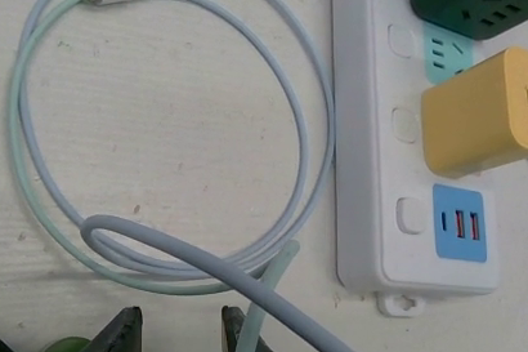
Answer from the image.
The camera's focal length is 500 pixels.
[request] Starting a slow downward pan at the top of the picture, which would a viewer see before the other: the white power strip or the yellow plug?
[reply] the yellow plug
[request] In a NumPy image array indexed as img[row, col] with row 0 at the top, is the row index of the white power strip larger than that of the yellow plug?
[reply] yes
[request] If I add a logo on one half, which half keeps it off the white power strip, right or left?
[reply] left
